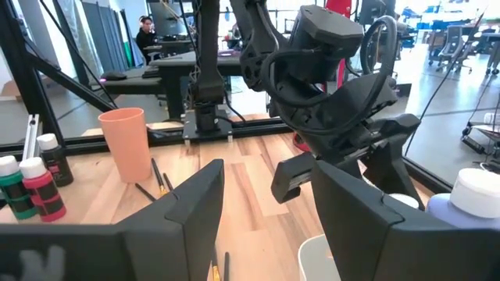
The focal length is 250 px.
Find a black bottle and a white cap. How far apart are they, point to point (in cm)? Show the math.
Black bottle: pixel (52, 151), depth ~ 45.1 cm
White cap: pixel (474, 197), depth ~ 15.3 cm
Offset across the image ~ 49.1 cm
Depth offset = 45.1 - 15.3 = 29.8 cm
Distance = sqrt(offset across the image**2 + depth offset**2) = sqrt(49.1**2 + 29.8**2) = 57.4 cm
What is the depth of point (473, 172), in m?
0.175
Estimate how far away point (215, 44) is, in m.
0.534
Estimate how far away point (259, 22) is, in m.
0.350
